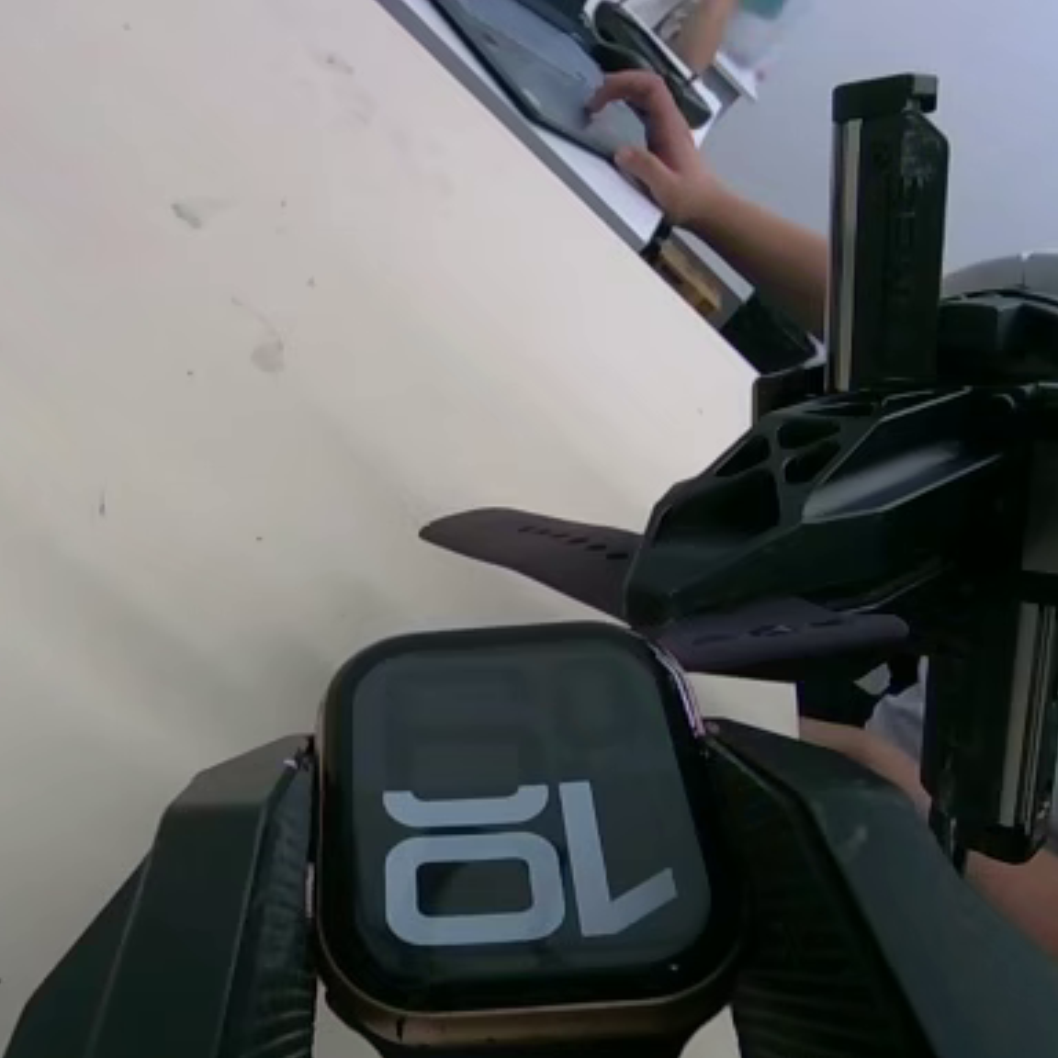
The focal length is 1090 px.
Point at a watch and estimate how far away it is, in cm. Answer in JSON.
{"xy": [524, 894], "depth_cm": 8.6}
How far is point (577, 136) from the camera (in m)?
0.725
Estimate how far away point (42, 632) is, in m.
0.196
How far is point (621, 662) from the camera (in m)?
0.103
